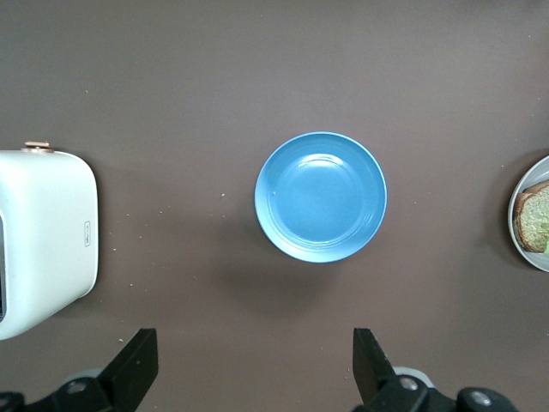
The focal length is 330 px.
Which direction along the image's vertical axis must the gripper shift to point at the white toaster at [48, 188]? Reply in plain English.
Seen from the hand camera, aiming at the white toaster calls for a shift up.
what in-plane offset gets the end effector aligned with the blue plate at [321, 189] in the wrist cam view
A rough figure will do. Reply in plain English.
For a straight-on approach to the blue plate, shift the end effector 3 in to the right and 2 in up.
Along the approach direction, how far must the gripper still advance to reach the white toaster? A rough figure will do. Reply in plain English.
The fingertips would draw level with the white toaster after a forward move of 10 in.
In this picture, the white toaster is left of the gripper or right? Reply in plain English.
To center on the white toaster, the arm must translate left.
